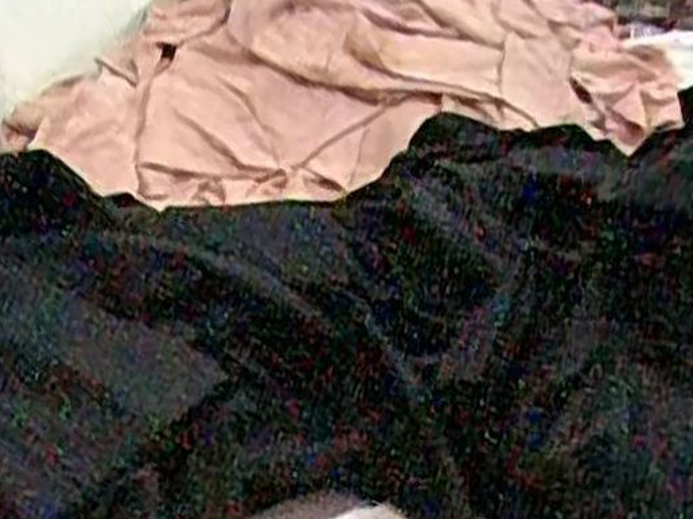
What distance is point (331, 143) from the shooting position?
131.3 cm

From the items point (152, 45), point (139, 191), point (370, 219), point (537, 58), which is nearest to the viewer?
point (370, 219)

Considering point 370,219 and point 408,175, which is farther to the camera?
point 408,175

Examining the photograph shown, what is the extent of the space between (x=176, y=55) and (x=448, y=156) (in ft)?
1.225

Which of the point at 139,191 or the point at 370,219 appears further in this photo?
the point at 139,191

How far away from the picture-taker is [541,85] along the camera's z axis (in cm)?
149.0

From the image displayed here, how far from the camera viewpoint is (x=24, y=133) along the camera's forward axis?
4.397 ft

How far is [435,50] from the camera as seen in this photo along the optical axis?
1.419 metres

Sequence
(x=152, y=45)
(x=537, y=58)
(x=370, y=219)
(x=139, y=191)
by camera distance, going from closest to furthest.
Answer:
(x=370, y=219), (x=139, y=191), (x=152, y=45), (x=537, y=58)

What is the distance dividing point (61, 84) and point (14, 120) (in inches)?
2.92

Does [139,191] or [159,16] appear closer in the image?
[139,191]

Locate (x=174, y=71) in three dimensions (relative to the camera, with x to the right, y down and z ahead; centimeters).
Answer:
(-21.6, -23.5, 134.2)

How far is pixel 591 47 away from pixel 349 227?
948 mm

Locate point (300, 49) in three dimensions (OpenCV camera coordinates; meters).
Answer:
(-0.059, -0.272, 1.381)

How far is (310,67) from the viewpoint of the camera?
4.483 feet

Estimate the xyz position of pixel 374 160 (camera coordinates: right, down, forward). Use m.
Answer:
(0.035, -0.122, 1.319)

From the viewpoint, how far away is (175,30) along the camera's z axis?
4.596 feet

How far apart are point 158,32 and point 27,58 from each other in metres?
0.169

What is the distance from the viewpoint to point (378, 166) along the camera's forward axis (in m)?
1.314

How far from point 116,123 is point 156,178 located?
80mm

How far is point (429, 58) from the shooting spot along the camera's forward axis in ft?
4.597

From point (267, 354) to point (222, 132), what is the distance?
26.37 inches

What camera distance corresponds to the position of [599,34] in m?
1.609
